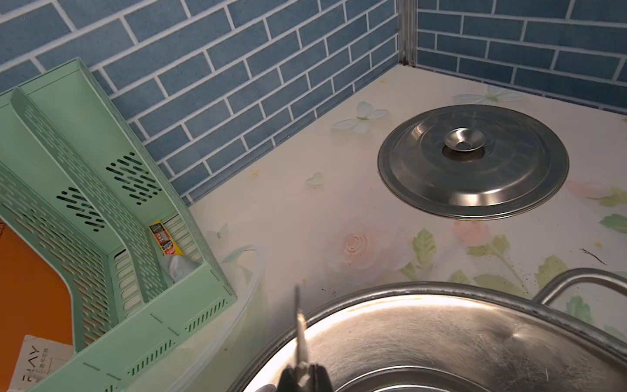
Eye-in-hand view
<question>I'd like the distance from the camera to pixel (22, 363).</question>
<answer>Roughly 30.1 centimetres.</answer>
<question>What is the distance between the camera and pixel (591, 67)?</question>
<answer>Roughly 51.0 centimetres.</answer>
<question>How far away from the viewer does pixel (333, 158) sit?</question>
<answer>Roughly 56.2 centimetres.</answer>
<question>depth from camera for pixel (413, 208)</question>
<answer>Roughly 44.0 centimetres.</answer>
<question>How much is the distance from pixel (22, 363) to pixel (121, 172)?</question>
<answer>Roughly 26.7 centimetres.</answer>
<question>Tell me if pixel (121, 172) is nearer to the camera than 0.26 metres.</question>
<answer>No.</answer>
